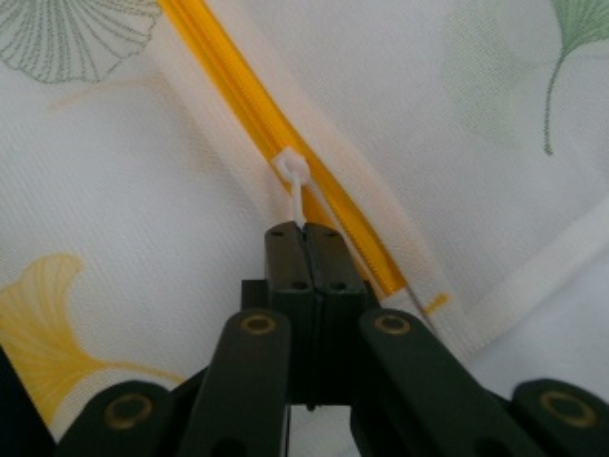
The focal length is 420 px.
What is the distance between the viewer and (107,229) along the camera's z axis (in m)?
0.117

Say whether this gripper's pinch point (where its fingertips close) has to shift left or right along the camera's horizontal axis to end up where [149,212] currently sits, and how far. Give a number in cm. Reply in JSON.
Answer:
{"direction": "left", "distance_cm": 4.4}

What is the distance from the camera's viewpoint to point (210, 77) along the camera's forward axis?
12.7 centimetres

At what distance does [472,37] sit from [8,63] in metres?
0.146

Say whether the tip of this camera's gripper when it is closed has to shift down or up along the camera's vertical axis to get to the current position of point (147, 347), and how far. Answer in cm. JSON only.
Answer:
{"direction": "down", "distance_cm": 2.8}

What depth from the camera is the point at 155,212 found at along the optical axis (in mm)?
120

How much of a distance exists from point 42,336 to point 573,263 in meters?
0.161

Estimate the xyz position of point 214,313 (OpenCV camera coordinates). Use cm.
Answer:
(-2.4, 2.3, 10.8)

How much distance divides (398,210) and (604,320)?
0.072 m

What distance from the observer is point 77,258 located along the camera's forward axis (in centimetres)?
11.4

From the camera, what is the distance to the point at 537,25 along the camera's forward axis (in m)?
0.140

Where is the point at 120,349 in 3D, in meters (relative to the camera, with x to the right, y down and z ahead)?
(-0.052, 0.034, 0.113)

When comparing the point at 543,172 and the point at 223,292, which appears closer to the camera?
the point at 223,292

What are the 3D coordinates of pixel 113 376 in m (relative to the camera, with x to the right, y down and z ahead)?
(-0.054, 0.042, 0.112)

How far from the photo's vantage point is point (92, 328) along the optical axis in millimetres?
112

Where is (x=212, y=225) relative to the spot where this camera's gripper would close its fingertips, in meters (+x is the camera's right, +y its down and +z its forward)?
(-0.025, -0.007, 0.007)

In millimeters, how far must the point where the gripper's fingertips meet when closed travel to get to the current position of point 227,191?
29

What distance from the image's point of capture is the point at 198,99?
12.7cm

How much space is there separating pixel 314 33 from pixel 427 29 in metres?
0.036

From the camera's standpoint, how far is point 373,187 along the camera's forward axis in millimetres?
132

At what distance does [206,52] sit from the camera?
0.127 meters

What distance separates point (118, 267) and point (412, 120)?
0.330 feet

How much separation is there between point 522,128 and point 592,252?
0.045 m
